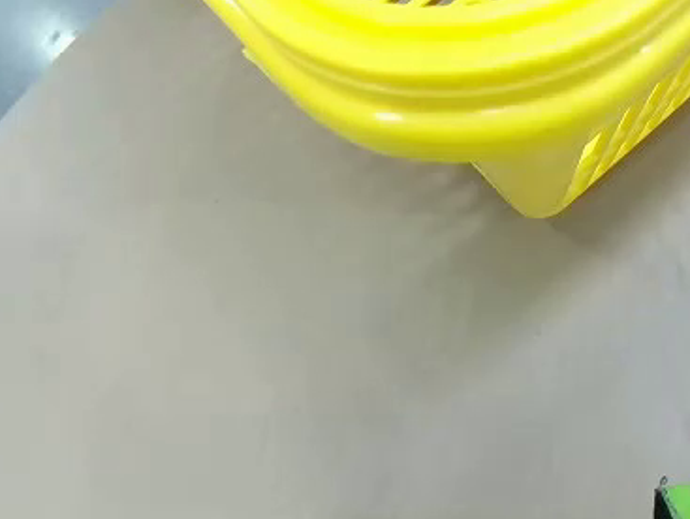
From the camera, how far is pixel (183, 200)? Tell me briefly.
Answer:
In camera coordinates, pixel (183, 200) has a depth of 11.5 in.
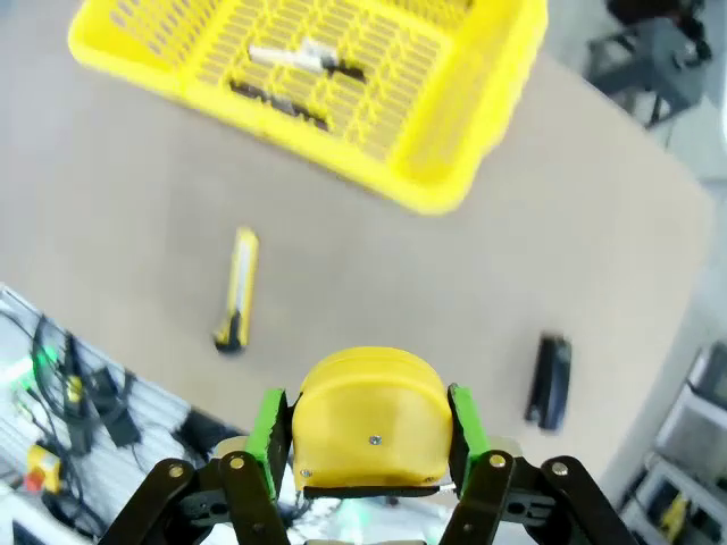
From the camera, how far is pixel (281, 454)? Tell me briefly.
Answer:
In camera coordinates, pixel (281, 454) has a depth of 4.8 in.
